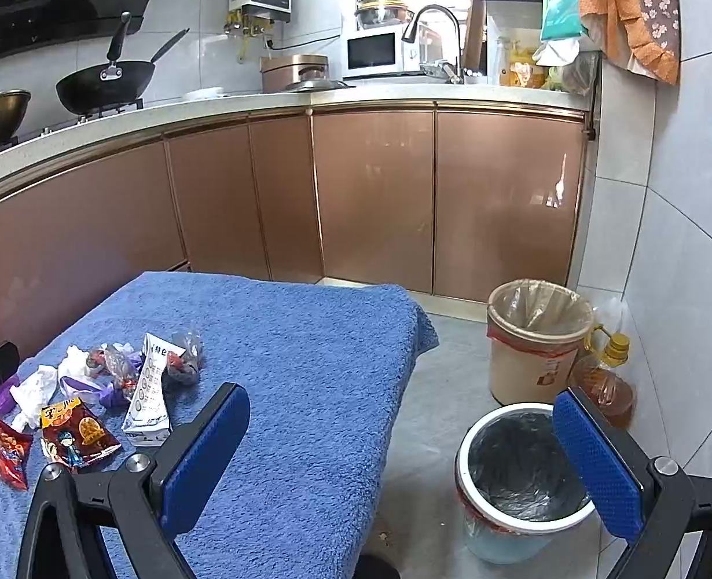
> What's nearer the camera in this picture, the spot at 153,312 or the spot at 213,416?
spot at 213,416
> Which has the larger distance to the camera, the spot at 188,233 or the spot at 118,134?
spot at 188,233
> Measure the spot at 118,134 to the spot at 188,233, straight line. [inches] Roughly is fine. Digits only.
12
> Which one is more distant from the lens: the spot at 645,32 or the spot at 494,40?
spot at 494,40
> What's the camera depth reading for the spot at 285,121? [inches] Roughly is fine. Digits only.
41
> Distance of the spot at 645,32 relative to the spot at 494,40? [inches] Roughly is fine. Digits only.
38
